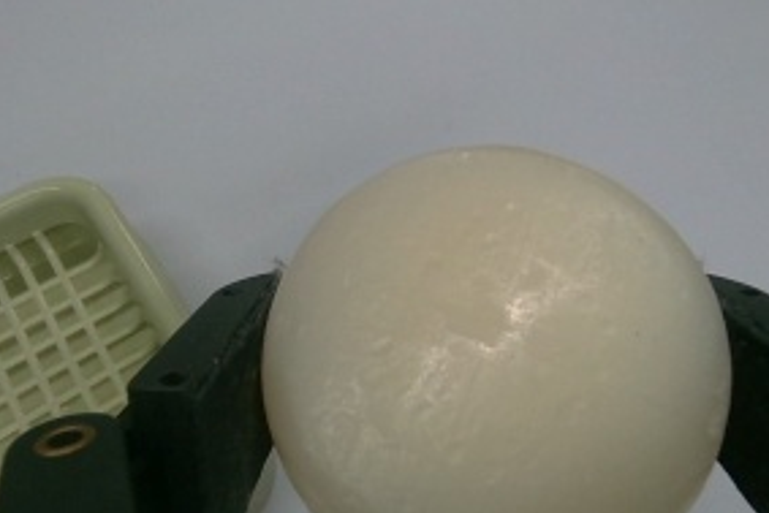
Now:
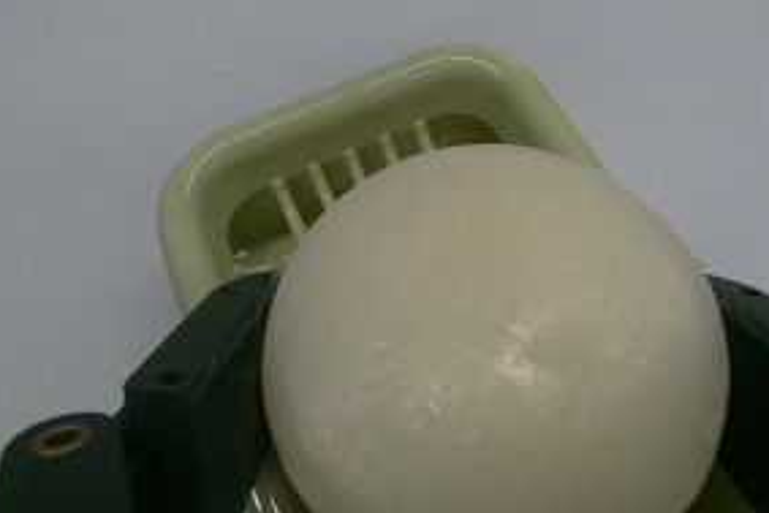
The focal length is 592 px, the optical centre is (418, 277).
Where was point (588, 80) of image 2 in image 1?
[200, 186]
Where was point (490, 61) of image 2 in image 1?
[75, 187]
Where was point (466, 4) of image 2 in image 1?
[116, 140]
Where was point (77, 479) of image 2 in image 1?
on the gripper
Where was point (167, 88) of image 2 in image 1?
out of view
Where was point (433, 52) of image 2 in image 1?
[35, 186]
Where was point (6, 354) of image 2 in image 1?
out of view
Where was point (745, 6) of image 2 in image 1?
[320, 123]
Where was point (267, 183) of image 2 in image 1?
out of view
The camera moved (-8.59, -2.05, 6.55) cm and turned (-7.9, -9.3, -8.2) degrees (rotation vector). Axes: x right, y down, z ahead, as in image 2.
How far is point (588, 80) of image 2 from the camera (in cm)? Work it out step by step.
Same point in image 1: (200, 186)
Lens distortion: small
With the camera's turn undone = (200, 186) rotated by (7.9, 9.3, 8.2) degrees = (319, 83)
Disparity in x = 319 - 588 = -269 px
Pixels from centre = 319 - 418 = -99 px
Depth = (focal length * move right - pixels from centre * move ahead) / disparity = (592 * (-8.59) - (-99) * 6.55) / (-269) = (-5085.28 - (-648.45)) / (-269) = -4436.83 / (-269) = 16.5 cm
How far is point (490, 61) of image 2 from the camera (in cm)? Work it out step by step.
Same point in image 1: (75, 187)
Lens distortion: small
With the camera's turn undone = (75, 187) rotated by (7.9, 9.3, 8.2) degrees = (205, 71)
Disparity in x = 205 - 490 = -285 px
Pixels from centre = 205 - 418 = -213 px
Depth = (focal length * move right - pixels from centre * move ahead) / disparity = (592 * (-8.59) - (-213) * 6.55) / (-285) = (-5085.28 - (-1395.15)) / (-285) = -3690.13 / (-285) = 12.9 cm
